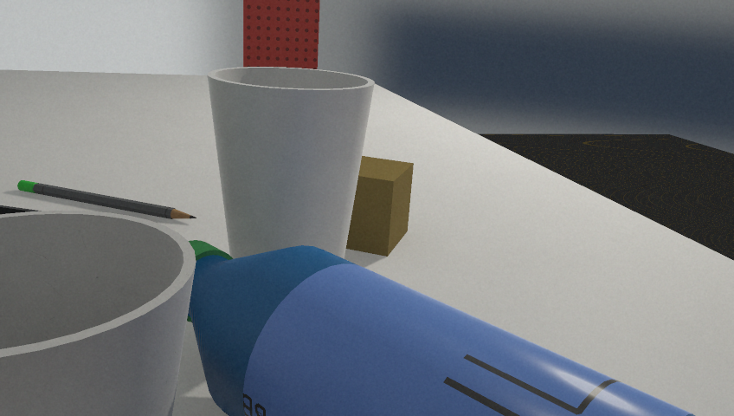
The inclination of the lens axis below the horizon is 19 degrees.
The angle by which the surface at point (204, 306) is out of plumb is 25 degrees.
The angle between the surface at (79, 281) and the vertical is 10 degrees.
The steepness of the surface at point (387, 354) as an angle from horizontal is 32 degrees.
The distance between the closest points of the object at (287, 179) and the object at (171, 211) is 3.2 in.
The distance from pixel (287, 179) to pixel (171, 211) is 6.3 in.
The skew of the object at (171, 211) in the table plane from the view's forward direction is 73 degrees.
